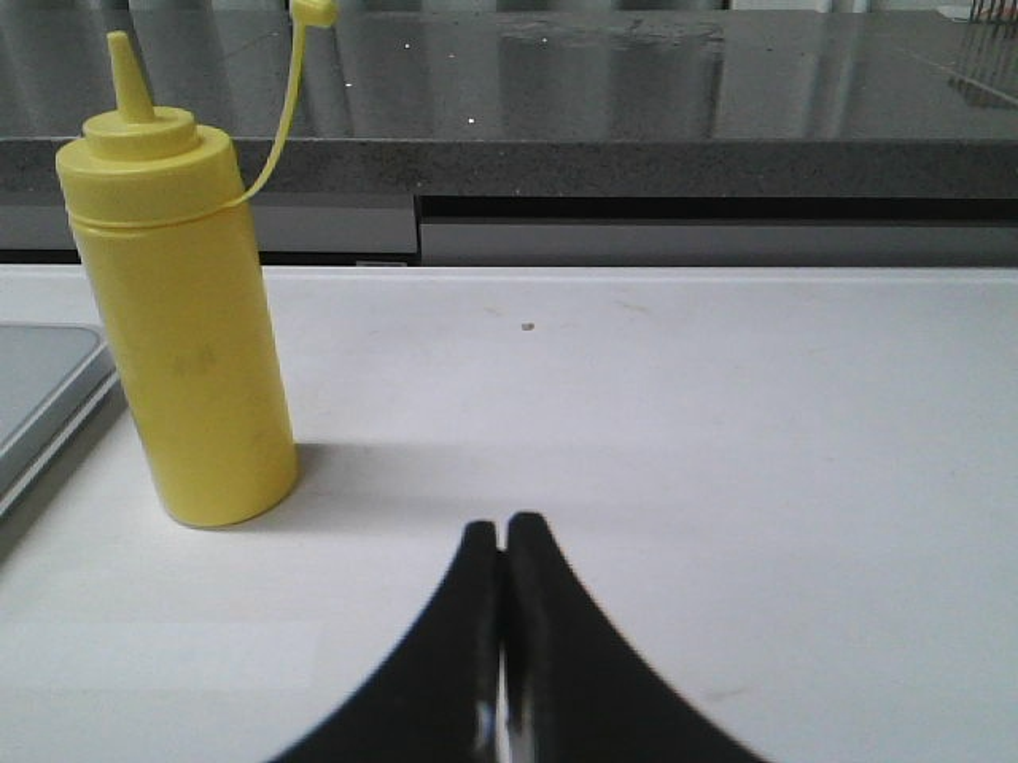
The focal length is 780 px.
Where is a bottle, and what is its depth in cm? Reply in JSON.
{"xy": [150, 182], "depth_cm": 26.7}
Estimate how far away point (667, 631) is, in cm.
30.0
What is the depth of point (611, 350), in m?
0.478
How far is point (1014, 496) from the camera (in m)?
0.363
